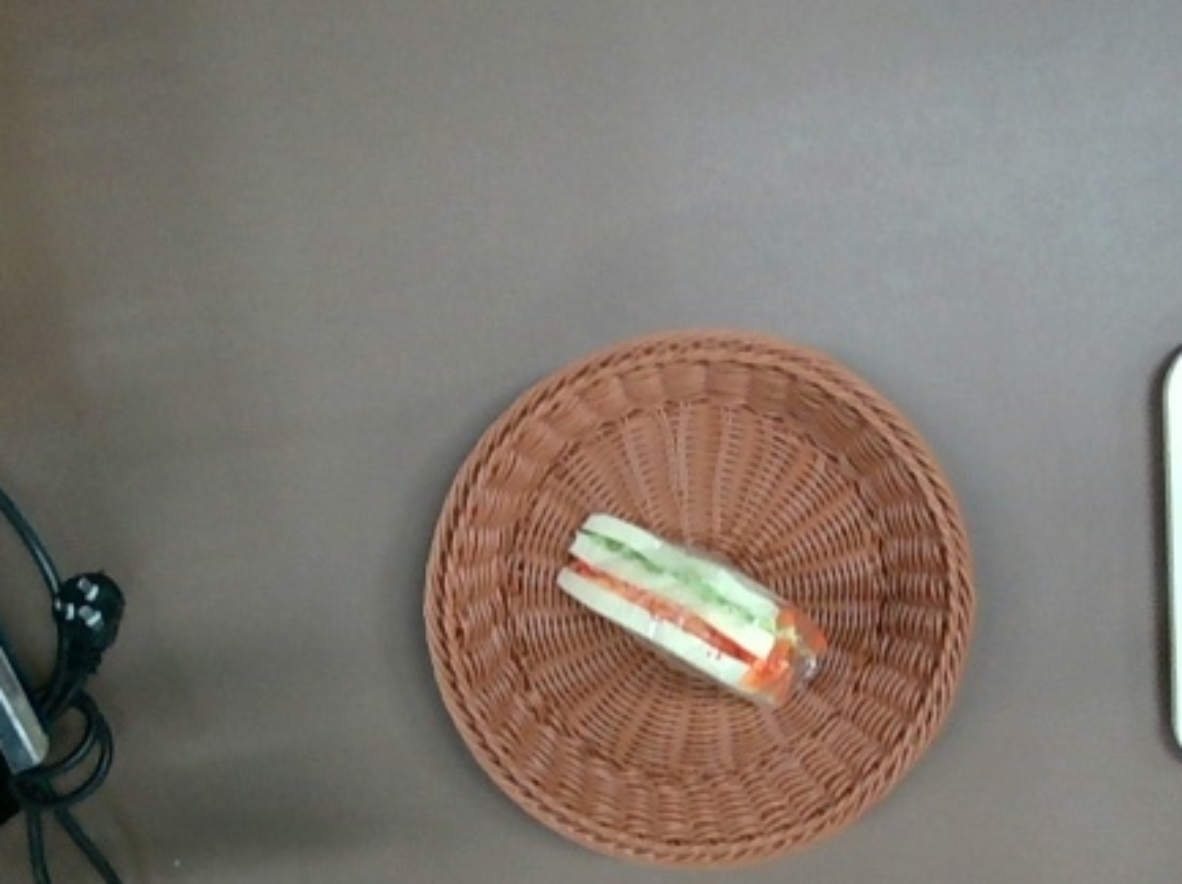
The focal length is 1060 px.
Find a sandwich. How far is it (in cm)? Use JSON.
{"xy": [683, 604], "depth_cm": 52.0}
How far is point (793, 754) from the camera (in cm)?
61.8
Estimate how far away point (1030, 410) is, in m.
0.611
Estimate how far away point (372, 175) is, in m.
0.573
